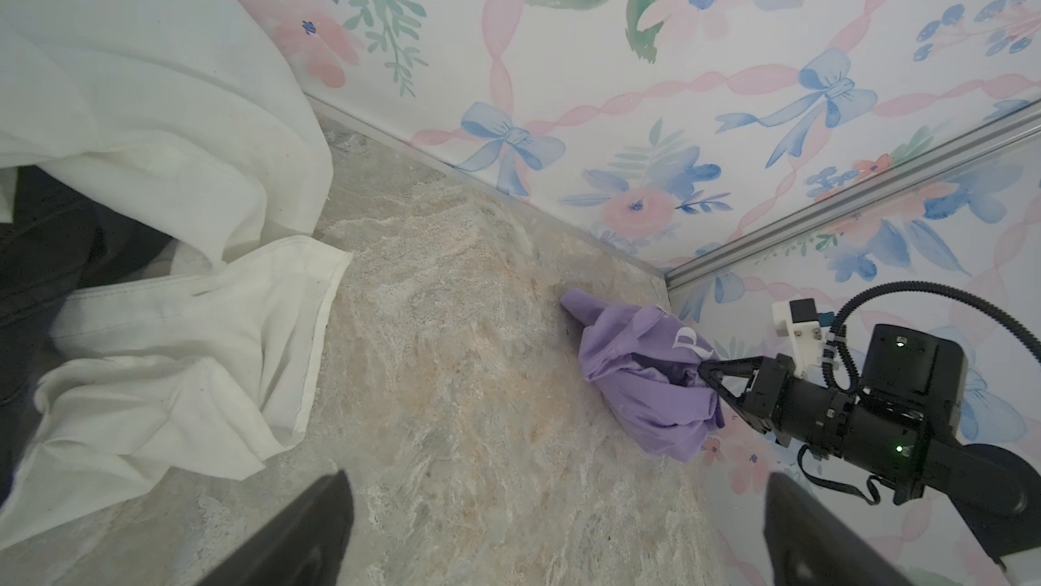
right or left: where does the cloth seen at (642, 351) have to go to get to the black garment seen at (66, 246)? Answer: left
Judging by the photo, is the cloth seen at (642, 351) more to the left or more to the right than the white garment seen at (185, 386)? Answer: right
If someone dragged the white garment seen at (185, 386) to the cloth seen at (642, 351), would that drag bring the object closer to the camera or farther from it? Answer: farther
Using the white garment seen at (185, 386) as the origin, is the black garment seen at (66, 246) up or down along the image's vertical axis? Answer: up
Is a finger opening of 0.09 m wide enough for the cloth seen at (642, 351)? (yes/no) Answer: no
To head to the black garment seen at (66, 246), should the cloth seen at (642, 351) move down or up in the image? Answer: up
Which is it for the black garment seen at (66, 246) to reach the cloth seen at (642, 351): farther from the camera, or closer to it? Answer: farther
